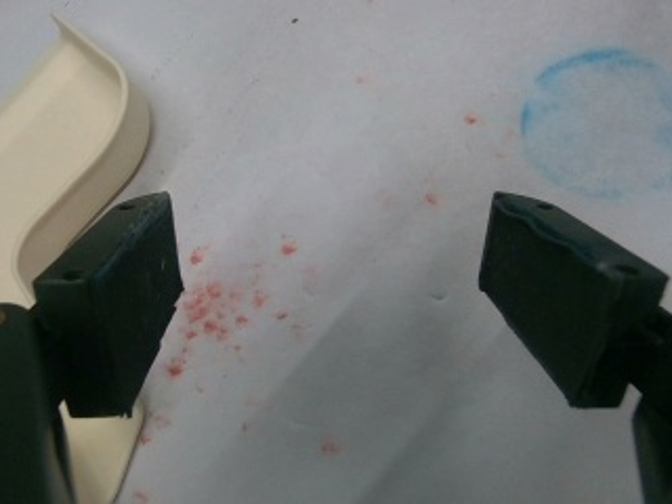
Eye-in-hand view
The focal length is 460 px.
What's the depth to pixel column 135, row 309? Answer: 8.3 cm
Estimate, in the real 3D scene, the distance from pixel column 135, row 309 to pixel column 234, row 271. Answer: 6.2 cm
Camera distance of pixel column 547, row 286? Answer: 8.6 cm
What's the distance to pixel column 658, row 259 from the camera position? Answer: 11.7 cm
Depth estimate for pixel column 599, row 423, please. Answer: 10.7 cm
What's the range from the camera to pixel column 234, row 271? Answer: 14.5 cm
